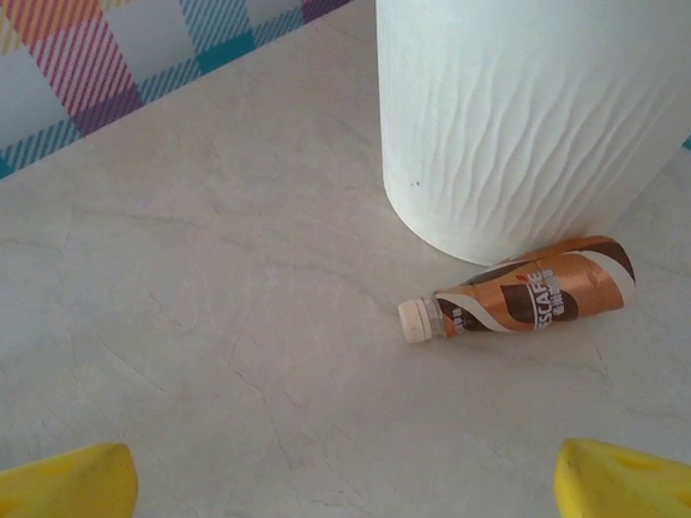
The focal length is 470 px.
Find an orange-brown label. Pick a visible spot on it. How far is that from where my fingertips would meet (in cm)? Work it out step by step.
Where the fingertips would meet: at (343, 467), depth ≈ 9.3 cm
Orange-brown label: at (570, 281), depth ≈ 32.7 cm
Ahead = object depth − fingertip depth = 32.7 − 9.3 = 23.4 cm
Right of the fingertips ≈ 16.2 cm
Down from the fingertips ≈ -4.1 cm
Distance = √(ahead² + right² + down²) = √(23.4² + 16.2² + (-4.1)²) = 28.8 cm
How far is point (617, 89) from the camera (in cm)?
23.5
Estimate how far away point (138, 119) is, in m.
0.523
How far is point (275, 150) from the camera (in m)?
0.487
